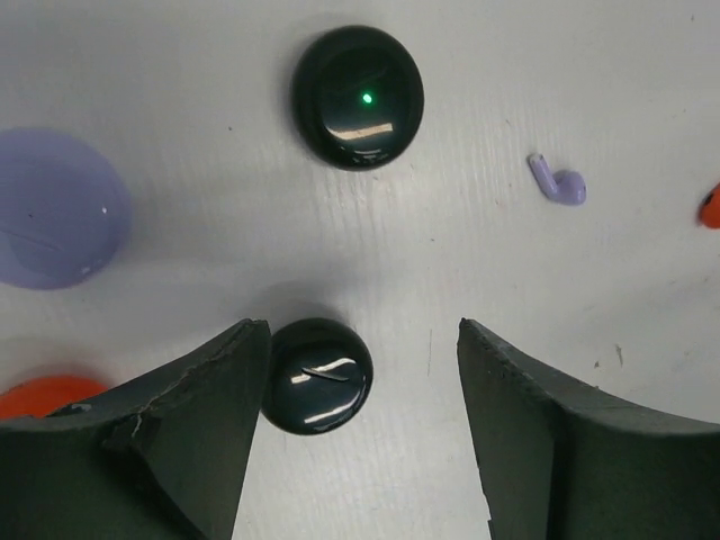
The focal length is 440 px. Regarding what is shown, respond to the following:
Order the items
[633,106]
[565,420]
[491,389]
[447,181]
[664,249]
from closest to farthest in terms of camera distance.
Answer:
[565,420], [491,389], [447,181], [633,106], [664,249]

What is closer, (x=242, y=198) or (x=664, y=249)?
(x=242, y=198)

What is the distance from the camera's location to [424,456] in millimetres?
222

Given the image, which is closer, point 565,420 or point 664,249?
point 565,420

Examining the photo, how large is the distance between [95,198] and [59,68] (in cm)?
4.3

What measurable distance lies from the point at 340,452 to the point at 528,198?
14.7 centimetres

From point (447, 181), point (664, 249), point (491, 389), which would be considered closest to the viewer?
point (491, 389)

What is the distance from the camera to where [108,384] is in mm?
166

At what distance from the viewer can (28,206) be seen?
0.129 meters

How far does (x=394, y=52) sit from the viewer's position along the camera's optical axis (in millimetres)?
150

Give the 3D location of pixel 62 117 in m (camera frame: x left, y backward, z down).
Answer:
(0.096, -0.141, -0.051)

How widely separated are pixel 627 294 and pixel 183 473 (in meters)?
0.238

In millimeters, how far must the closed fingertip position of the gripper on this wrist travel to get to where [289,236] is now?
49

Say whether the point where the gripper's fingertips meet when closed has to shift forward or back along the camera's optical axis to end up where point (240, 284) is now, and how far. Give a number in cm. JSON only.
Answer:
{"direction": "forward", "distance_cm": 2.3}

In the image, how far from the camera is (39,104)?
0.138 m

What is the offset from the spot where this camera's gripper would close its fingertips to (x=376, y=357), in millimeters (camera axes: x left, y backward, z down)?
(-7, -50, 19)

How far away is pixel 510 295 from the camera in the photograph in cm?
21.4

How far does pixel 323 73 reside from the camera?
0.474ft

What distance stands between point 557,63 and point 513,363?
6.04 inches

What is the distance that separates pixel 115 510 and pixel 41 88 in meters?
0.135

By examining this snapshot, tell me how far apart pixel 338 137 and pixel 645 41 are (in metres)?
0.160

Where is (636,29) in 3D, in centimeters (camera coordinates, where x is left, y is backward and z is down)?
(-12.6, -19.9, -11.1)

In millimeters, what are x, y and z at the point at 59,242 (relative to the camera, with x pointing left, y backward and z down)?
(93, -134, -10)

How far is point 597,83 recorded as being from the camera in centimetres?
20.0

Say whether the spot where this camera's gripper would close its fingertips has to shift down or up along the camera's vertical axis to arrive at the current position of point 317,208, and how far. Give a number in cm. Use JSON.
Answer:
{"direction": "up", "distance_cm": 4.4}

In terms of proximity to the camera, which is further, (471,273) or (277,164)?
(471,273)

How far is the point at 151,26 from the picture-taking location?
14.2 centimetres
